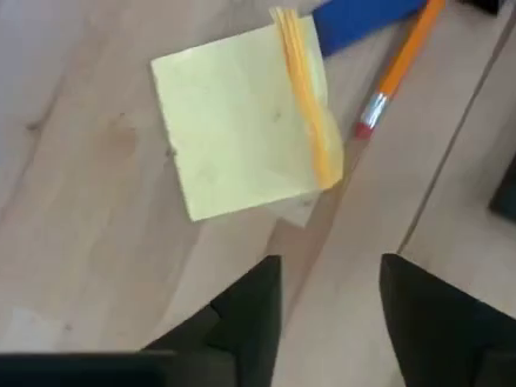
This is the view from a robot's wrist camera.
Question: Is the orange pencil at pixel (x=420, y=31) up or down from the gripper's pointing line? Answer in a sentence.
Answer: To aim directly at the orange pencil at pixel (x=420, y=31), the end effector must shift, in its own frame, up.

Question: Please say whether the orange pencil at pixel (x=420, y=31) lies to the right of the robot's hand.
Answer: Yes.

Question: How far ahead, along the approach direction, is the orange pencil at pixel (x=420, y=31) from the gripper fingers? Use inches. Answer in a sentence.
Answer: The approach depth from the fingertips to the orange pencil at pixel (x=420, y=31) is about 3.4 in.

